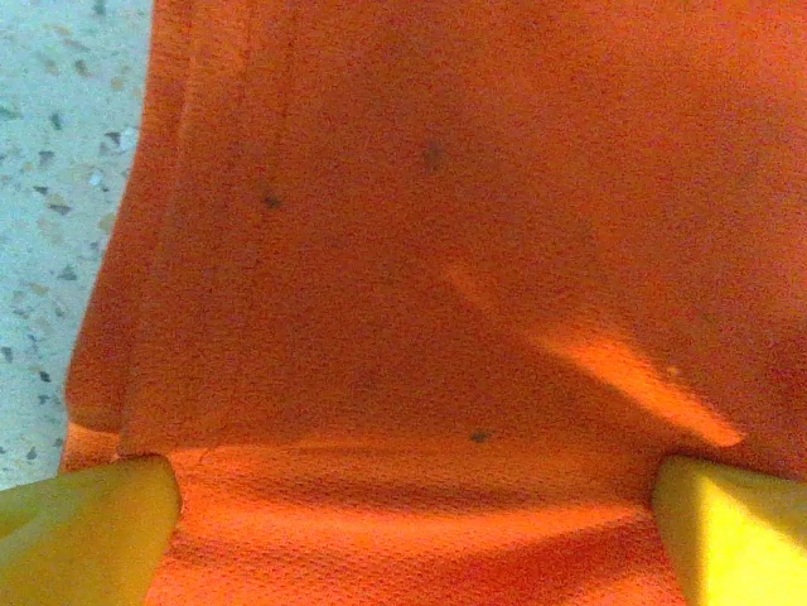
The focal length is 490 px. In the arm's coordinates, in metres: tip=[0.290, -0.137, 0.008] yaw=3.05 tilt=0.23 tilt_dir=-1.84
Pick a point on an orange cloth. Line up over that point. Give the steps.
Orange cloth: pixel (452, 261)
Going straight down, the gripper lands at: (410, 482)
Gap right in the picture ≈ 0.007 m
Gap up in the picture ≈ 0.043 m
Picture right, in the arm's axes = (cos(yaw), sin(yaw)) = (cos(3.05), sin(3.05)) = (-0.996, 0.091)
Picture up, in the arm's axes = (-sin(yaw), cos(yaw)) = (-0.091, -0.996)
Move = gap right * picture right + gap up * picture up = 0.007 * (-0.996, 0.091) + 0.043 * (-0.091, -0.996) = (-0.011, -0.042) m
Goal = tip + move = (0.290, -0.137) + (-0.011, -0.042) = (0.279, -0.179) m
Length of the move = sqrt((-0.011)^2 + (-0.042)^2) = 0.043 m
Lined up already (within 0.02 m)? 0.043 >= 0.02, so no
